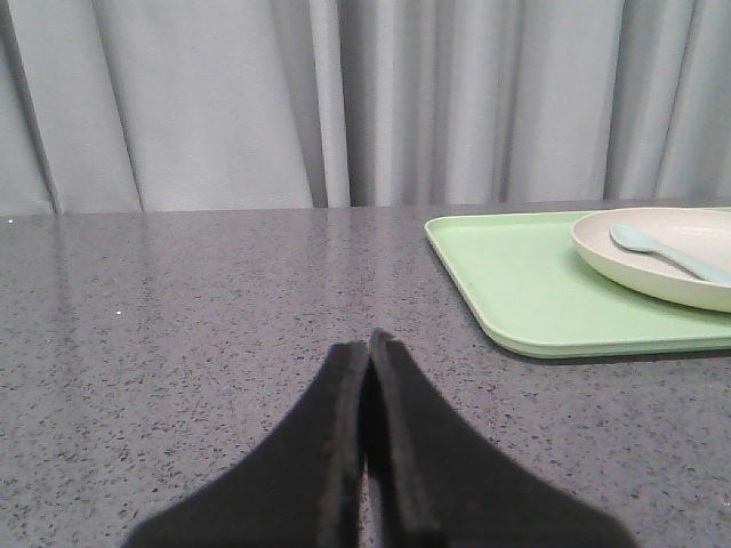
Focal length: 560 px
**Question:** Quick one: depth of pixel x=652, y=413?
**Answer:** Around 0.275 m.

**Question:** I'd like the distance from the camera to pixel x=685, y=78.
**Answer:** Depth: 0.648 m.

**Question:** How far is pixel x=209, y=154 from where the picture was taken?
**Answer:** Looks like 0.637 m.

